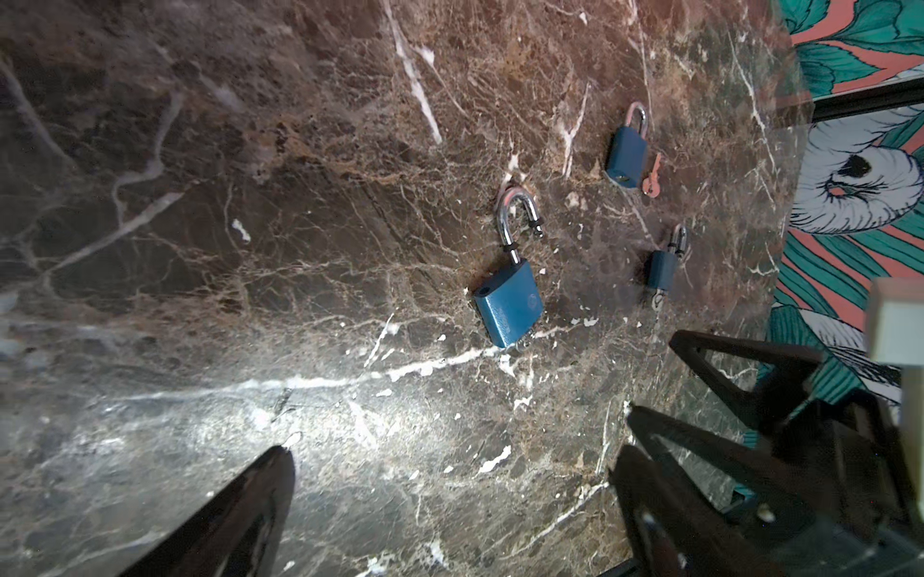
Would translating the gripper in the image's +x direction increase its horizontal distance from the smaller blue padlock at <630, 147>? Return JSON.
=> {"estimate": false}
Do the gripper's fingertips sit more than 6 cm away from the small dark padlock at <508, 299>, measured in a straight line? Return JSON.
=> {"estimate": true}
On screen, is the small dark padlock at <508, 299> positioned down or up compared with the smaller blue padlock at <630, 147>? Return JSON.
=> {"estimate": "down"}
